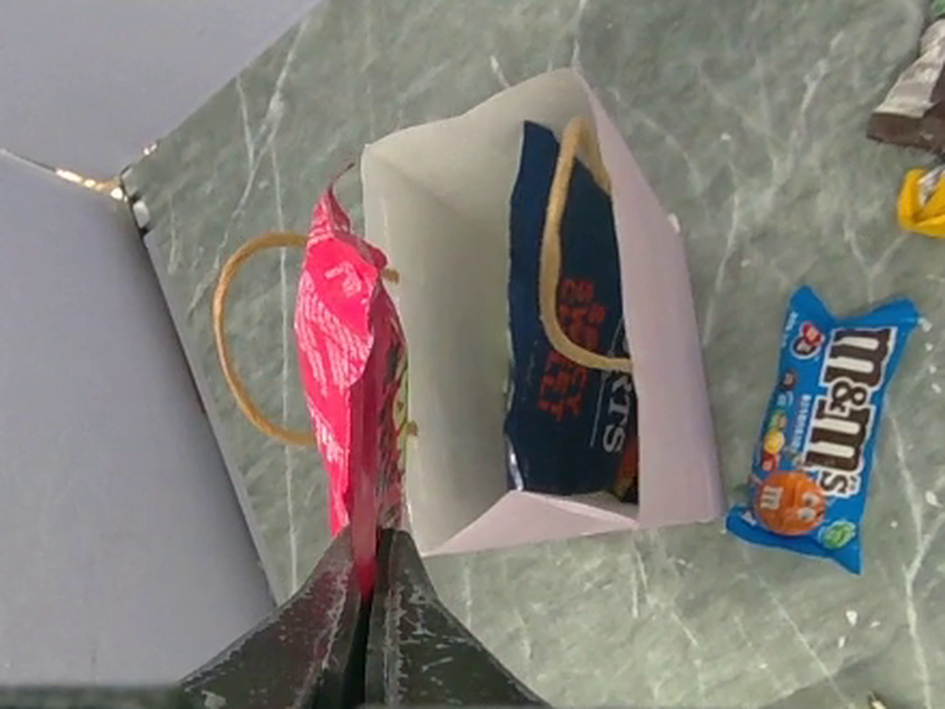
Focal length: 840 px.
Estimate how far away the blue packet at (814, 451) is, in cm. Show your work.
Actual size: about 11.5 cm
Endpoints: (791, 551), (846, 319)
Apparent size = sqrt((846 - 791)^2 + (551 - 319)^2) = 238 px
Distance from the camera = focal length * actual size / apparent size = 840 * 11.5 / 238 = 40.6 cm
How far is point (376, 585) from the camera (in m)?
0.110
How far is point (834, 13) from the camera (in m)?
0.423
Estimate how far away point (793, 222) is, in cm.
42.7
